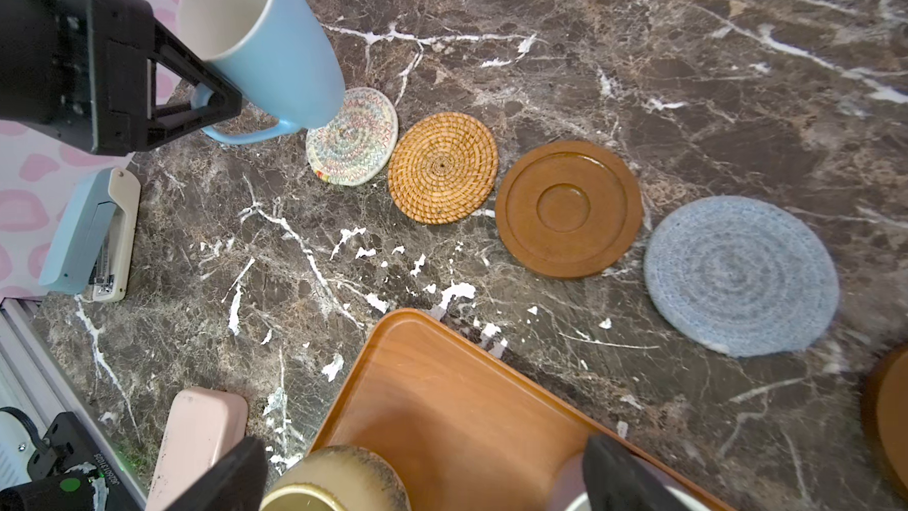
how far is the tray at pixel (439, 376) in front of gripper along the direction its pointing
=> Approximately 15.0 cm.
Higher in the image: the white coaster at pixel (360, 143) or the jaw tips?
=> The white coaster at pixel (360, 143).
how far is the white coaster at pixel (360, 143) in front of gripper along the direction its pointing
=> Approximately 30.5 cm.
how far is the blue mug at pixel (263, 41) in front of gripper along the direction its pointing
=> Approximately 18.6 cm.
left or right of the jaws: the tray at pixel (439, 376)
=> Right.
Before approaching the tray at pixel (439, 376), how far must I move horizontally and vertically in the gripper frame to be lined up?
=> Right by 1.7 cm, down by 12.0 cm.
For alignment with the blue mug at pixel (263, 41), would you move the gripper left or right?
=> Left.
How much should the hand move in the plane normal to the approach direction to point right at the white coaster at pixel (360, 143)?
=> Left by 6.0 cm, up by 2.7 cm.
